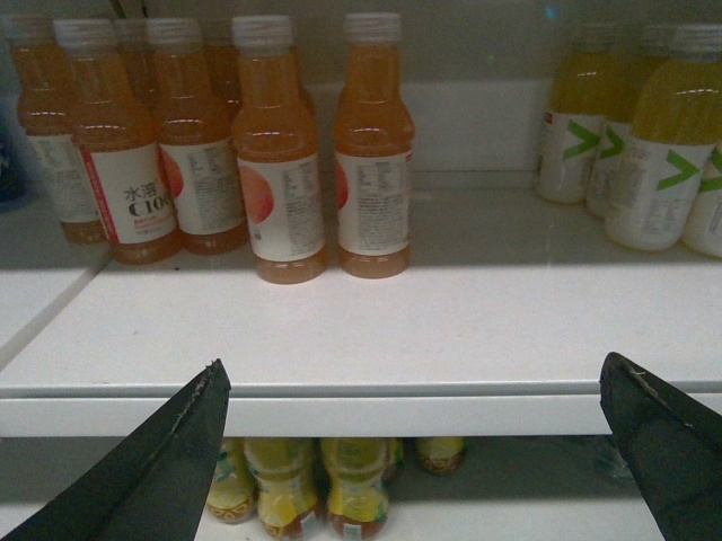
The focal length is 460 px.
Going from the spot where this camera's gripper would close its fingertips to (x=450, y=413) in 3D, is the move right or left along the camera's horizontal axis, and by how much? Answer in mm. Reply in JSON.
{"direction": "right", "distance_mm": 42}

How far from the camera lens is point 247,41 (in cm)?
30.2

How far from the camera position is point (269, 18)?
0.30 metres

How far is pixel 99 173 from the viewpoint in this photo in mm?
366

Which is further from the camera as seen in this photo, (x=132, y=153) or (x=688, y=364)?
(x=132, y=153)

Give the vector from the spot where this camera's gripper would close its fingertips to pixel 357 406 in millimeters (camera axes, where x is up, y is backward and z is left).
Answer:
(-56, -186, 18)

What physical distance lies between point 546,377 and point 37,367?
1.096 feet

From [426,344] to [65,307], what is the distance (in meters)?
0.29

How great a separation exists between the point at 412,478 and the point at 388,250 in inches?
12.05

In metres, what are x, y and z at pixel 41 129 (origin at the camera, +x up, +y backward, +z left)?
(0.134, -0.386, 0.284)

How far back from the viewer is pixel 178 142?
371 millimetres

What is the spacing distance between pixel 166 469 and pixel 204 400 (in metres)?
0.01

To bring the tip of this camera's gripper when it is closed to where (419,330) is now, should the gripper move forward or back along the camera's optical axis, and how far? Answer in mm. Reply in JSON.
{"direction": "forward", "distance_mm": 230}

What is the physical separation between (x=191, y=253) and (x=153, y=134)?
111mm

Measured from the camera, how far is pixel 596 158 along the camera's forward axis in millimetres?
475

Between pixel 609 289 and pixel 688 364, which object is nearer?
pixel 688 364

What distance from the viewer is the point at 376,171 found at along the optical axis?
341mm

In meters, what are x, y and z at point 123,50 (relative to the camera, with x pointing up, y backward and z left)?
(0.189, -0.362, 0.200)

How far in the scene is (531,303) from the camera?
14.10 inches

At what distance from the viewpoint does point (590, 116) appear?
0.46 meters

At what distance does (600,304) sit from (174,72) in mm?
385

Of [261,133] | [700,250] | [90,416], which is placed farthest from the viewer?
[700,250]

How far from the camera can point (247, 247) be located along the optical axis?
438 millimetres

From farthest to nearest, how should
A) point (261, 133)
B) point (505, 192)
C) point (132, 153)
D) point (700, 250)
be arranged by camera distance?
point (505, 192) > point (700, 250) > point (132, 153) > point (261, 133)

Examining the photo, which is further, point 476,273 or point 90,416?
point 476,273

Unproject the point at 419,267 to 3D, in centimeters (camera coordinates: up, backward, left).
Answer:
(1.4, -40.6, -4.3)

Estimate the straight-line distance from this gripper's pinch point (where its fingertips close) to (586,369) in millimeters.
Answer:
234
